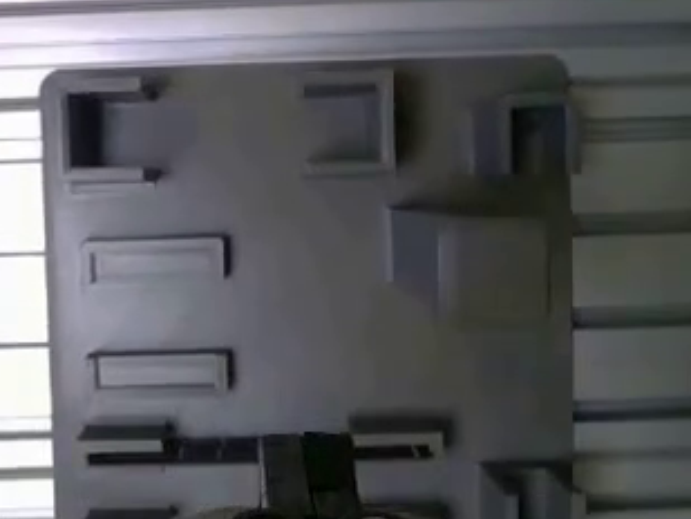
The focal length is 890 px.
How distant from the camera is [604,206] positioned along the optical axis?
38.4cm

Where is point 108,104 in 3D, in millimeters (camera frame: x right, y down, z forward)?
(-97, -64, 353)

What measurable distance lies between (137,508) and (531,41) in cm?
25.3

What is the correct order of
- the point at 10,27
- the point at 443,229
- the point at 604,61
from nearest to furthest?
the point at 443,229 < the point at 10,27 < the point at 604,61

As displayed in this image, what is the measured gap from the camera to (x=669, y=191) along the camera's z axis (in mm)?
386

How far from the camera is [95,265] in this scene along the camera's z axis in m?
0.350

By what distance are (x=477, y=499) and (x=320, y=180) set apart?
14.8 cm

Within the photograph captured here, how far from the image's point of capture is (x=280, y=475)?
148 mm

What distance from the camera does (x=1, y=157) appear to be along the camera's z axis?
0.360 meters

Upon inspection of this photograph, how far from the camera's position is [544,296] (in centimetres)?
23.6

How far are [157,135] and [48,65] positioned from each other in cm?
5.6

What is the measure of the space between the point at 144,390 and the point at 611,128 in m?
0.222

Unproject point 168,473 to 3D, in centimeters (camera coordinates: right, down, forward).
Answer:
(-7.3, 8.8, 36.3)

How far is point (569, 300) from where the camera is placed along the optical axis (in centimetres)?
38.2

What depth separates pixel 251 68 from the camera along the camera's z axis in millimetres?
358

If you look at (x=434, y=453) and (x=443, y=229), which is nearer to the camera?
(x=443, y=229)

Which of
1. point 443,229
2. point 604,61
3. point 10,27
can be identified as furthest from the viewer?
point 604,61

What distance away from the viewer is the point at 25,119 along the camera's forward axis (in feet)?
1.173

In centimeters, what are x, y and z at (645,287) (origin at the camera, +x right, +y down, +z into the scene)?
(12.4, 1.1, 38.9)

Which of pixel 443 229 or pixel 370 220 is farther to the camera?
pixel 370 220

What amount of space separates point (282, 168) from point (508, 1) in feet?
0.384

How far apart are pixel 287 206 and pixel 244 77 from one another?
0.056 meters
